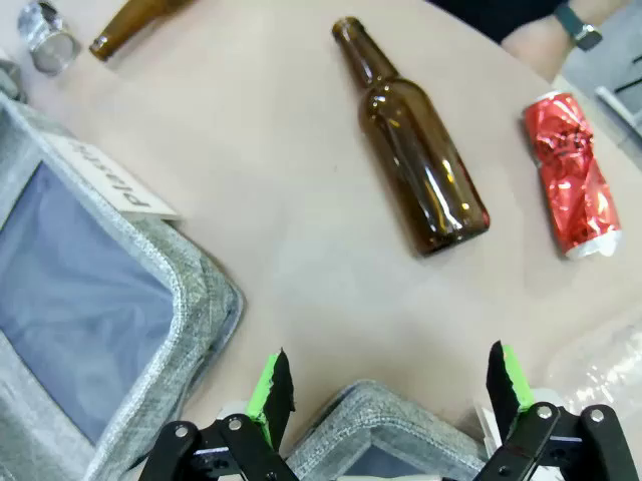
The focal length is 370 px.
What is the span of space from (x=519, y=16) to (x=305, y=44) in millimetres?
265

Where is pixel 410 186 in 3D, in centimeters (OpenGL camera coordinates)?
(5.8, 4.0, -21.7)

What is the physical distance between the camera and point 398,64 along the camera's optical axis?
10.79 inches

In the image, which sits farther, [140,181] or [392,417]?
[140,181]

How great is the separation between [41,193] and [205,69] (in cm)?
18.3

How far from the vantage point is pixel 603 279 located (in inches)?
9.41

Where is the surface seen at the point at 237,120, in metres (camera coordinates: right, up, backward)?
(-0.061, 0.102, -0.268)

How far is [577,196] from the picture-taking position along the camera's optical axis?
0.217 metres

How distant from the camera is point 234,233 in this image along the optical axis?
0.254 metres

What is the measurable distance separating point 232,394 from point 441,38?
0.342 metres

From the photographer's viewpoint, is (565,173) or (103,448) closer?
(103,448)

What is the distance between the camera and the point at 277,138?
26.4 cm

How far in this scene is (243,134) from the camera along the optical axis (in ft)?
0.872

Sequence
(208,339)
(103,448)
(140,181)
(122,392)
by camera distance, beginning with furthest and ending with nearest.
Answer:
(140,181)
(122,392)
(208,339)
(103,448)

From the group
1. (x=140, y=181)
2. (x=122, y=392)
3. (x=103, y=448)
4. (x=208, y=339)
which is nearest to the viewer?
(x=103, y=448)

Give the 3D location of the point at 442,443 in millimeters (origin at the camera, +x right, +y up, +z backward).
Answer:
(63, -95, -157)

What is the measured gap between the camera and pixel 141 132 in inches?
10.60

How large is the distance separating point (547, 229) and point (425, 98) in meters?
0.141

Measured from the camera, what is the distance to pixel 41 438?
8.38 inches

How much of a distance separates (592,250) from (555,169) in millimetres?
67

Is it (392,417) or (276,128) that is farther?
(276,128)

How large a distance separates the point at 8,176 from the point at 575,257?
513 mm

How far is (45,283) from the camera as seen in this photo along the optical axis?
0.246 m
